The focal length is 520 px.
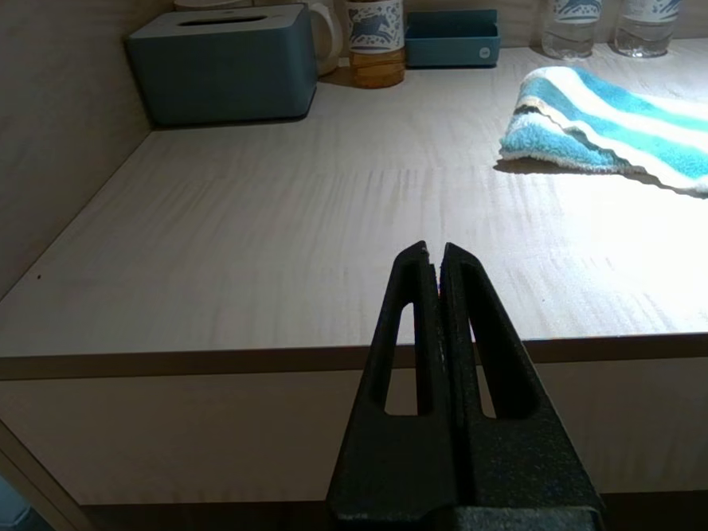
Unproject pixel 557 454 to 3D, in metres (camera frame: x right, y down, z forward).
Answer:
(0.031, 0.029, 0.077)

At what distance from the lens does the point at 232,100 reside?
1.742 ft

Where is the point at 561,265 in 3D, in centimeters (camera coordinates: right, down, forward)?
(13.2, 0.0, 31.9)

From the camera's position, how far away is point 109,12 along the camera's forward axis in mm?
486

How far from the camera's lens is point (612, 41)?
660 millimetres

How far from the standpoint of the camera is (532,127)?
413 mm

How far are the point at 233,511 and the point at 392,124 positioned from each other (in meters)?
0.37

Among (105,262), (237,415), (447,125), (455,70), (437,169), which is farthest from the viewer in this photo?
(455,70)

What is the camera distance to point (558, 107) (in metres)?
0.44

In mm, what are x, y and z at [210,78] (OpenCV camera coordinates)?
(-139, -183, 517)

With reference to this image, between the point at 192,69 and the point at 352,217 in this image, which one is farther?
the point at 192,69

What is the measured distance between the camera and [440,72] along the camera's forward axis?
628 millimetres

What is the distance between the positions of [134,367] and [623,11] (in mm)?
655

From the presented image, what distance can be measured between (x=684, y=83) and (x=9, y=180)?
635 mm

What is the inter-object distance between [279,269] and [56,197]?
194 millimetres

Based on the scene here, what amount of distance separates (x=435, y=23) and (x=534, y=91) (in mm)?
260

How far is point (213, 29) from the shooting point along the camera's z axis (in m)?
0.50

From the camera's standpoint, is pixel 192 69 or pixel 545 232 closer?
pixel 545 232

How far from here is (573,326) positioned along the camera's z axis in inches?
10.92

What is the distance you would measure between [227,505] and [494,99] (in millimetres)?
463

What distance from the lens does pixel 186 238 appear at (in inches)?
15.20

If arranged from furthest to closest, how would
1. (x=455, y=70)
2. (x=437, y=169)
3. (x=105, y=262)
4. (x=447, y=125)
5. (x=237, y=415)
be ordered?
(x=455, y=70)
(x=447, y=125)
(x=437, y=169)
(x=105, y=262)
(x=237, y=415)

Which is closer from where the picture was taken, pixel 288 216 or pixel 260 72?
pixel 288 216
